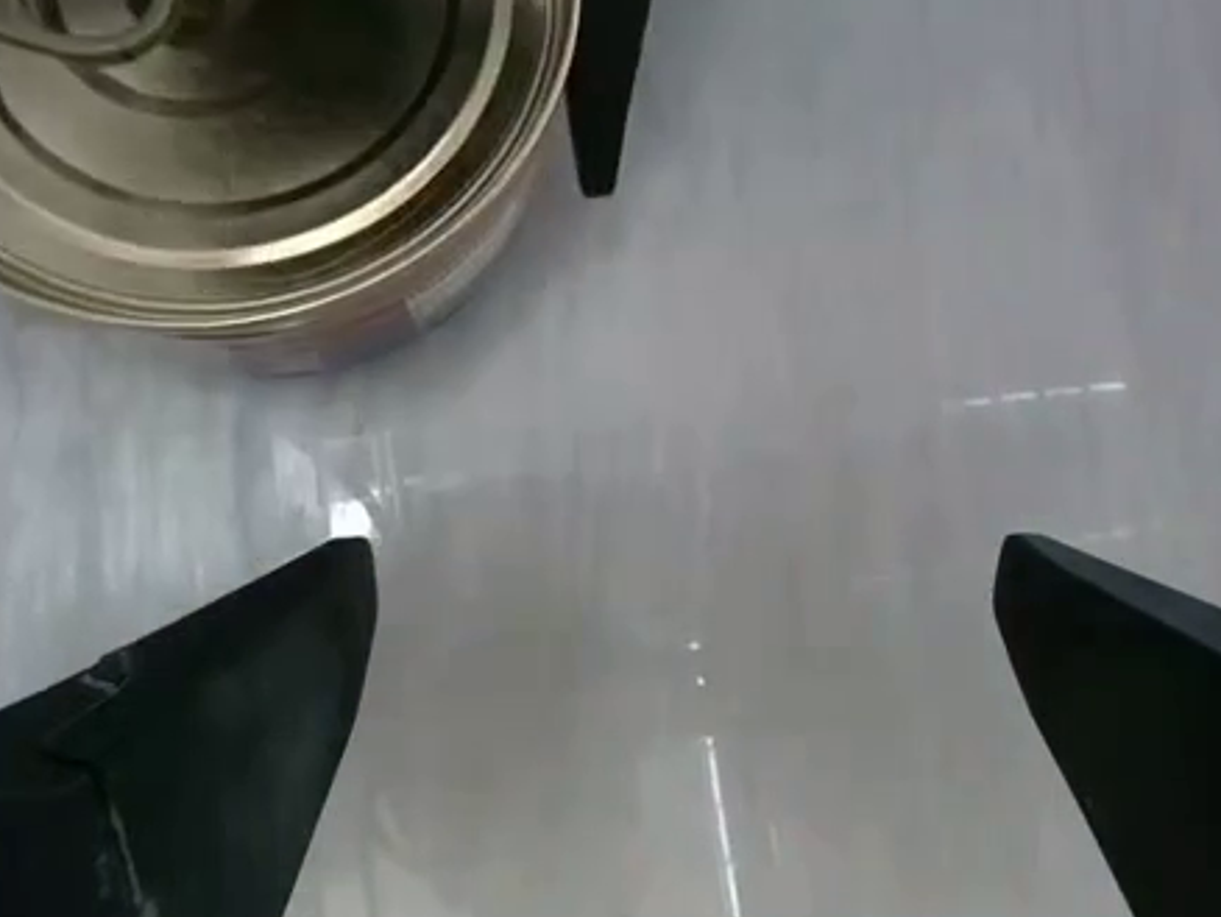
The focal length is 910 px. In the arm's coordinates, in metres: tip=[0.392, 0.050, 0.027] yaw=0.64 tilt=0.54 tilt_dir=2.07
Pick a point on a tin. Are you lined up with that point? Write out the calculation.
Tin: at (182, 101)
Where the gripper would land: (671, 590)
Offset right in the picture ≈ -0.061 m
Offset up in the picture ≈ 0.053 m
Picture right, in the arm's axes = (cos(yaw), sin(yaw)) = (cos(0.64), sin(0.64)) = (0.802, 0.597)
Picture up, in the arm's axes = (-sin(yaw), cos(yaw)) = (-0.597, 0.802)
Move = offset right × picture right + offset up × picture up = -0.061 × (0.802, 0.597) + 0.053 × (-0.597, 0.802) = (-0.081, 0.006) m
Target = tip + move = (0.392, 0.050) + (-0.081, 0.006) = (0.311, 0.056) m
Length of the move = √((-0.081)² + 0.006²) = 0.081 m
Lined up (within 0.02 m)? 0.081 ≥ 0.02, so no
